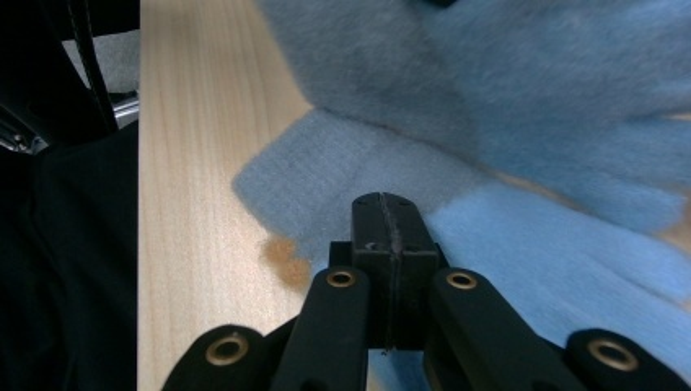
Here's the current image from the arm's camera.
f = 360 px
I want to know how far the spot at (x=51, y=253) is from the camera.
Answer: 211 millimetres
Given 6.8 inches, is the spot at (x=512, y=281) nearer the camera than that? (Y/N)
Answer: Y
